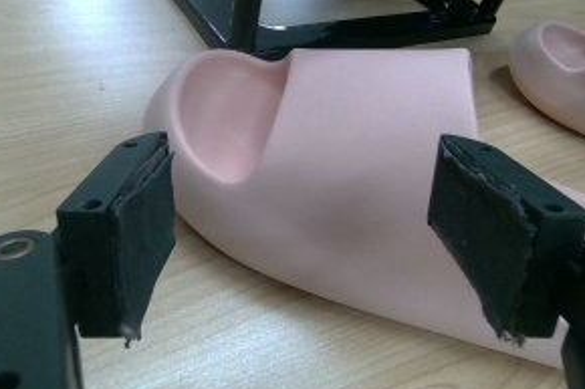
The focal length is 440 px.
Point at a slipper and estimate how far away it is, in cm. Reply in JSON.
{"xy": [305, 132], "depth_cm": 16.2}
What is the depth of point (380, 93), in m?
0.163
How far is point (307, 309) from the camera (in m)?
0.174
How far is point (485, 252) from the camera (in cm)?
8.3
